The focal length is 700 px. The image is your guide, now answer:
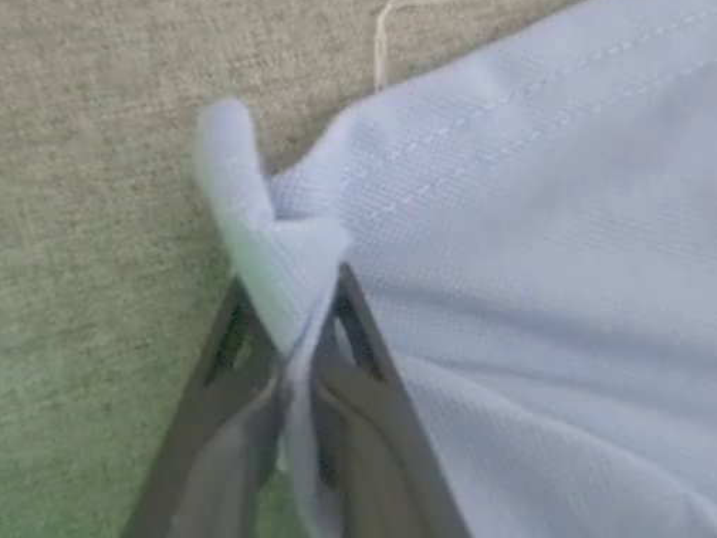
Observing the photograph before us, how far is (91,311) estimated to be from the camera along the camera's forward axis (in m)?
0.09

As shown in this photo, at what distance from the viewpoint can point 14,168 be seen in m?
0.09

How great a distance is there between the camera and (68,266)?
0.09 meters

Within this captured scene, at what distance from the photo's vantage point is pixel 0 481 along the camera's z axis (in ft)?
0.28

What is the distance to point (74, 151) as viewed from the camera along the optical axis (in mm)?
93

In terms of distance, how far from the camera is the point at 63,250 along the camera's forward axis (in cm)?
9.1

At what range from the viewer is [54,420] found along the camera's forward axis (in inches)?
3.46

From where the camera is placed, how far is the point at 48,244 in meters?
0.09

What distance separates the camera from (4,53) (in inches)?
3.61
